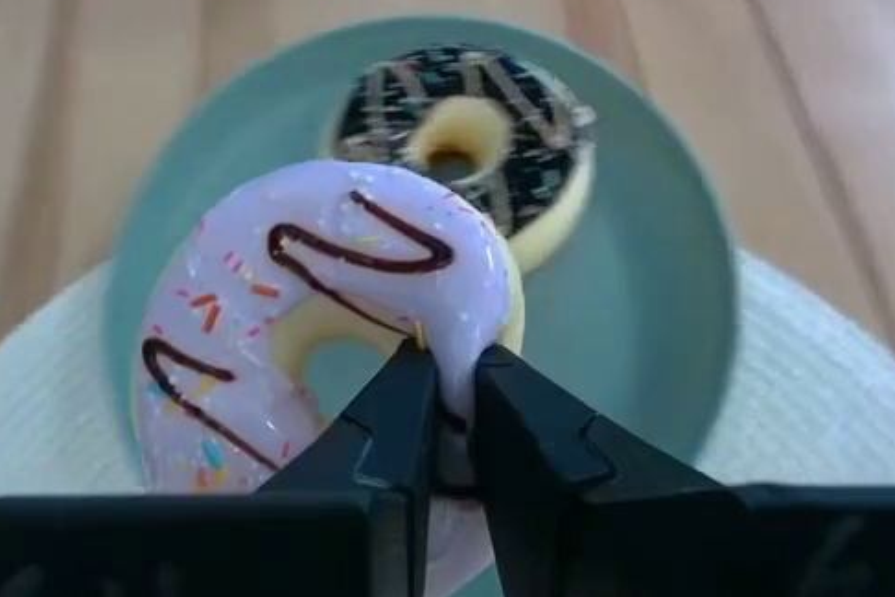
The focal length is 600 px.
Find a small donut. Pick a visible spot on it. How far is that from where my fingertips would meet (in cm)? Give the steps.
Where the fingertips would meet: at (461, 375), depth ~ 10.9 cm
Small donut: at (463, 115), depth ~ 17.8 cm
Forward = object depth - fingertip depth = 17.8 - 10.9 = 6.9 cm
Right of the fingertips ~ 0.7 cm
Down from the fingertips ~ -6.5 cm
Total distance = sqrt(forward**2 + right**2 + down**2) = sqrt(6.9**2 + 0.7**2 + (-6.5)**2) = 9.5 cm
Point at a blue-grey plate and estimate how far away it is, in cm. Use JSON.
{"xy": [630, 293], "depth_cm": 18.7}
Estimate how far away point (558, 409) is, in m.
0.08
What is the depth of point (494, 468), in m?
0.09
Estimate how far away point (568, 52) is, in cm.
20.5
